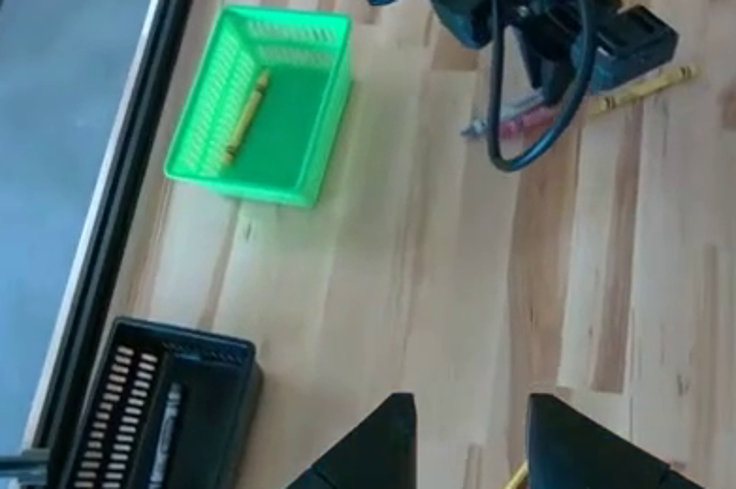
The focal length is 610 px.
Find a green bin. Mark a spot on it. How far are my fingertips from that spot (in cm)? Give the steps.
Where the fingertips would meet: pixel (478, 425), depth ~ 11.0 cm
Green bin: pixel (290, 42), depth ~ 49.3 cm
Forward = object depth - fingertip depth = 49.3 - 11.0 = 38.3 cm
Right of the fingertips ~ -11.7 cm
Down from the fingertips ~ -24.4 cm
Straight-line distance = sqrt(forward**2 + right**2 + down**2) = sqrt(38.3**2 + (-11.7)**2 + (-24.4)**2) = 46.9 cm
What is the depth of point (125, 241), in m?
0.51
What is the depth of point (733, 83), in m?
0.46
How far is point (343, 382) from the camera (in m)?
0.45
